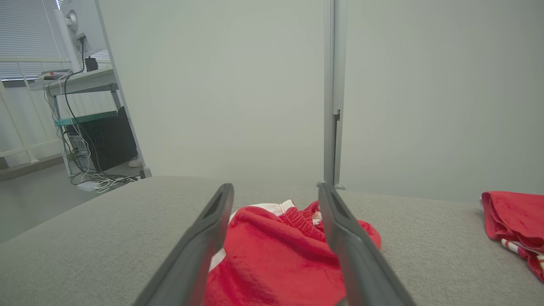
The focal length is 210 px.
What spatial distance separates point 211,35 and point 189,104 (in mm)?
288

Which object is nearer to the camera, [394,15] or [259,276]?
[259,276]

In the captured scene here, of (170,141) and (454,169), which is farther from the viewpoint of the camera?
(170,141)

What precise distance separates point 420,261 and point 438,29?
59.2 centimetres

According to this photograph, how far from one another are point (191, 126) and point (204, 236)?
0.956m

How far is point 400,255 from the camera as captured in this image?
0.259 metres

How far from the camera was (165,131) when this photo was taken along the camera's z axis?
3.312 feet

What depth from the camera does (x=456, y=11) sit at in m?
0.485

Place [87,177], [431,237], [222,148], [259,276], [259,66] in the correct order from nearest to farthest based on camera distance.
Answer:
[259,276], [431,237], [259,66], [222,148], [87,177]

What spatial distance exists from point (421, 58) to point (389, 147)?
258mm

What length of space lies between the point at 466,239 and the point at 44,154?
3.372 m

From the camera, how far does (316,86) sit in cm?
69.2

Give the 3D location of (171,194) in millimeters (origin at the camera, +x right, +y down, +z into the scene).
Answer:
(-236, 56, 494)

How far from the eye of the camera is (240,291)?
0.615 ft

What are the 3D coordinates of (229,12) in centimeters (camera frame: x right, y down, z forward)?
(-14.5, -54.1, 70.3)

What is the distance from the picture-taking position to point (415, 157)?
64.1 cm

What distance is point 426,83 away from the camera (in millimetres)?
563

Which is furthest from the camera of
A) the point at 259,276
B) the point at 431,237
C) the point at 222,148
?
the point at 222,148

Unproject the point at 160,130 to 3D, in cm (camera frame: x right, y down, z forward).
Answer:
(-54.4, -19.5, 101.7)

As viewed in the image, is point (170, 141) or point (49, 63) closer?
point (170, 141)

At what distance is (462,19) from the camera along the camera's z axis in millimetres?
486

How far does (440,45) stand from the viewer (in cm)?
52.2

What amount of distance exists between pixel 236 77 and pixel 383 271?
0.829 metres
